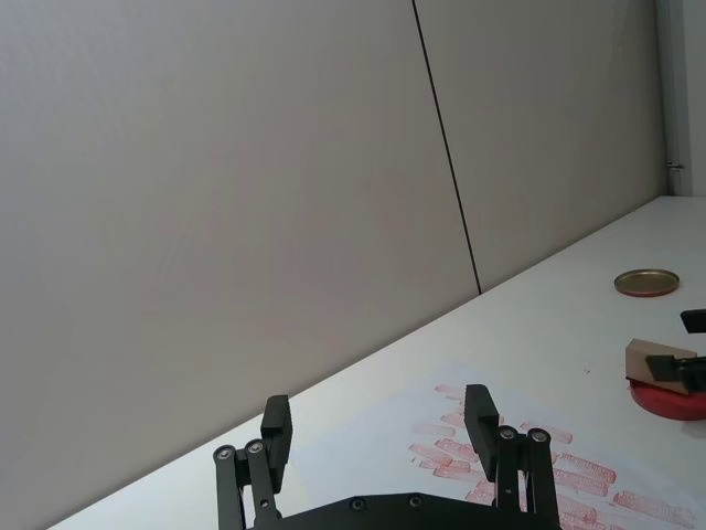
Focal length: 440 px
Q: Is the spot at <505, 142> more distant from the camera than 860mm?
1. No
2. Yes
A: 1.
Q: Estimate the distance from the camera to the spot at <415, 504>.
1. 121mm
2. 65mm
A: 1.
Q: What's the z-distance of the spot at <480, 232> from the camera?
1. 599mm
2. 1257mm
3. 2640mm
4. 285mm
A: 1.
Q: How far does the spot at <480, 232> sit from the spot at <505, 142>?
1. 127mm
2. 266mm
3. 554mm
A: 1.
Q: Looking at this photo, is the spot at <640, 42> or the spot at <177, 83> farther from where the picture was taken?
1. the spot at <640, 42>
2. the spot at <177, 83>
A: 1.
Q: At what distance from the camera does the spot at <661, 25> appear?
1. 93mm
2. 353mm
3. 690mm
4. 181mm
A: 3.
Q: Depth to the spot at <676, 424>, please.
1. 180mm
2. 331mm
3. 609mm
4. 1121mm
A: 2.
